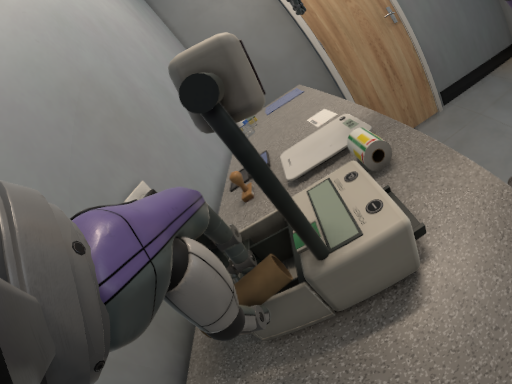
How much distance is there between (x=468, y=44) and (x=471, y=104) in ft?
2.317

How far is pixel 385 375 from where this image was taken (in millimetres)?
143

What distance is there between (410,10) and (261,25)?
134.4 centimetres

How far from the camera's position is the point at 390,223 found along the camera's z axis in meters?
0.175

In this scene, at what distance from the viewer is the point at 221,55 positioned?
0.135 metres

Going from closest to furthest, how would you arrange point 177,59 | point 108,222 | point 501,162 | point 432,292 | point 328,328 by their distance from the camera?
point 108,222
point 177,59
point 432,292
point 328,328
point 501,162

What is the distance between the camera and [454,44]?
1.401m

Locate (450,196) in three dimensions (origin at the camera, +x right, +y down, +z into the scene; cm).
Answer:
(24.5, 0.6, 23.0)

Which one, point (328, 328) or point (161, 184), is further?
point (161, 184)

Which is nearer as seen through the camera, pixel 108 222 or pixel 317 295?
pixel 108 222

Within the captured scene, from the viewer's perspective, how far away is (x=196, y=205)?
11.9 centimetres

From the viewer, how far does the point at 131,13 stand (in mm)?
909

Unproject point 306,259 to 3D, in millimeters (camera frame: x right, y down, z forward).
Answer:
(46, 61, 207)

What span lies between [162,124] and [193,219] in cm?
63.7

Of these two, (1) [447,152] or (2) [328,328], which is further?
(1) [447,152]

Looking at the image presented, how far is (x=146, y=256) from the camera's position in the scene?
0.211 ft

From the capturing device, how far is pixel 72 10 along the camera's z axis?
1.446 feet

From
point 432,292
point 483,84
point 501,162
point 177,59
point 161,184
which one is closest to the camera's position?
point 177,59

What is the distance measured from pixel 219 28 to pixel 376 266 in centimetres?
188.0

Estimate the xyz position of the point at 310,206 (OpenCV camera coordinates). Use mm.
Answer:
(62, 16, 265)

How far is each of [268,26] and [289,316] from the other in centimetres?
186.8

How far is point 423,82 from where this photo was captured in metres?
1.594

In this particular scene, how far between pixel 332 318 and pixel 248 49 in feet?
5.978
